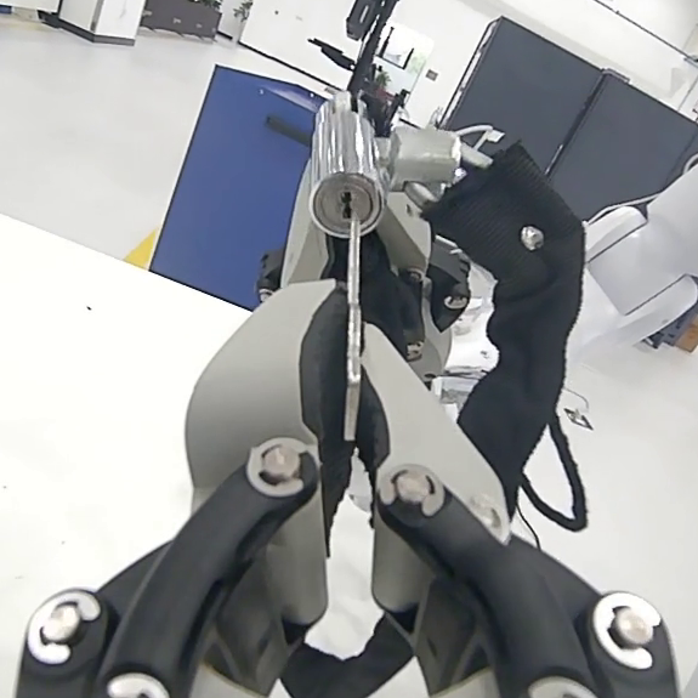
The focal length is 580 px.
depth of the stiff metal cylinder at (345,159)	15.0 centimeters.
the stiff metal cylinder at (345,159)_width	1.8 centimeters.
